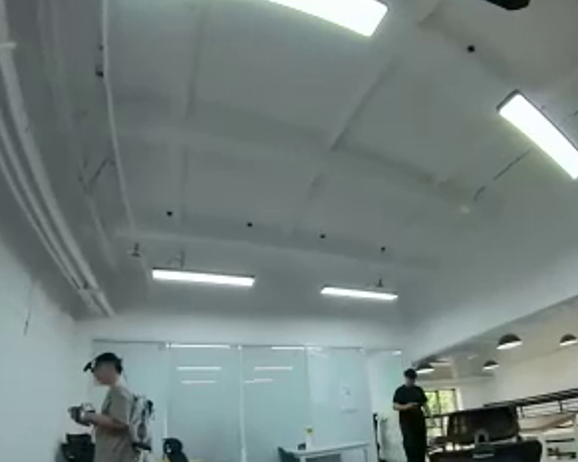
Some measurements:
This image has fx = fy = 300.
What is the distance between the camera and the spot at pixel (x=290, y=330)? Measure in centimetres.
About 487.3 cm from the camera.

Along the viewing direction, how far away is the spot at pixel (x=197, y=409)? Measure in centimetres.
373.3 cm, roughly.

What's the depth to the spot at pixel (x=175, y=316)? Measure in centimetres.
Looks like 449.0 cm.

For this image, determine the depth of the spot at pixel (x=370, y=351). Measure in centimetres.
505.5 cm or so.

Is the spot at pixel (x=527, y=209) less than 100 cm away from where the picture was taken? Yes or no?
No.

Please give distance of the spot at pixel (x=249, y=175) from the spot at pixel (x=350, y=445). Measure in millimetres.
Approximately 3587 mm.

